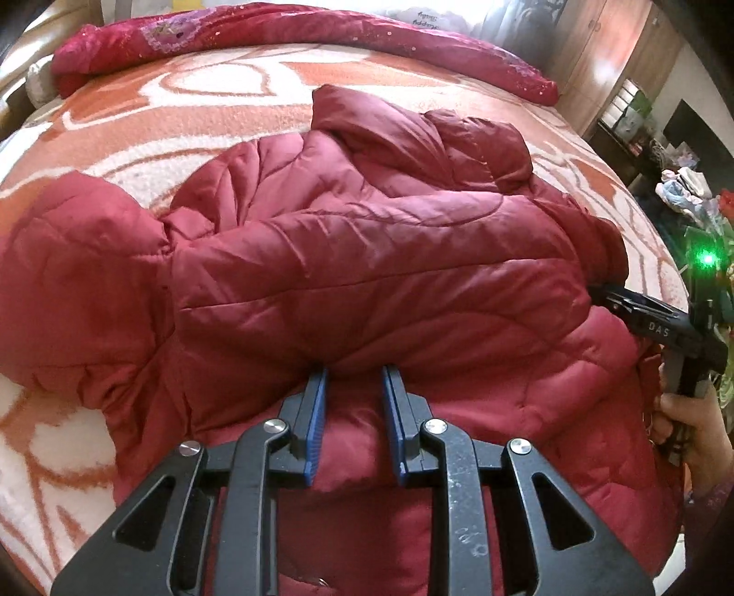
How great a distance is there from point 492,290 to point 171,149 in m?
0.345

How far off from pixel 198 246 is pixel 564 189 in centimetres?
54.9

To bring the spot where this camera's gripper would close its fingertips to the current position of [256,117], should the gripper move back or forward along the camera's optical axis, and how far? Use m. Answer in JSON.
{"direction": "forward", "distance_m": 0.157}

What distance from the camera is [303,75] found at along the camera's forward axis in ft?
1.213

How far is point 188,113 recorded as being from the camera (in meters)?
0.278

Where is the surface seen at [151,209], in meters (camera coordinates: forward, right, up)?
(0.205, -0.188, 0.085)

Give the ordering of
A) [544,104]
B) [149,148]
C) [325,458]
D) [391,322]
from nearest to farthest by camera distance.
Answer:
1. [325,458]
2. [391,322]
3. [149,148]
4. [544,104]

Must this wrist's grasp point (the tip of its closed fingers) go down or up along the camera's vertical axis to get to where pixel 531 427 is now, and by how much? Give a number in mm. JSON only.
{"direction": "down", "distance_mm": 27}

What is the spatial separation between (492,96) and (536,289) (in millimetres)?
707

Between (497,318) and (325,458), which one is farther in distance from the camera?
(497,318)

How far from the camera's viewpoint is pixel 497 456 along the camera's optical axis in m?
0.068

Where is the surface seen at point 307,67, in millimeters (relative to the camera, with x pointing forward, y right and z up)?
(393, -87, 440)

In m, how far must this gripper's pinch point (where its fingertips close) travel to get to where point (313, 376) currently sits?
0.026

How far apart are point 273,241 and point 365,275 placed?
39 millimetres

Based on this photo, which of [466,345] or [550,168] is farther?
[550,168]

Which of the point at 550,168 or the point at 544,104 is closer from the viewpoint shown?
the point at 550,168

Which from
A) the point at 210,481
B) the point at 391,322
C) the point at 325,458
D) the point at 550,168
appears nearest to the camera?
the point at 210,481

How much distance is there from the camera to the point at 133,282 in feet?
0.352

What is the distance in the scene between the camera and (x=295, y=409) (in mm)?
91

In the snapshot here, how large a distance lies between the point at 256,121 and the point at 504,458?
38.2cm

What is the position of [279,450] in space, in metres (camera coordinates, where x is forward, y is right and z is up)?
(0.073, -0.022, -0.044)

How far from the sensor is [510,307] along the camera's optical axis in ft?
0.415

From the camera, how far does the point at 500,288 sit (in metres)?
0.125

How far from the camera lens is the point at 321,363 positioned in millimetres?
119

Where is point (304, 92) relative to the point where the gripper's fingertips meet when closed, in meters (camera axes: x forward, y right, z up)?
(0.204, -0.073, 0.346)

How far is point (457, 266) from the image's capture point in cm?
12.2

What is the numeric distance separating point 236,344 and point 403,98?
46.8 cm
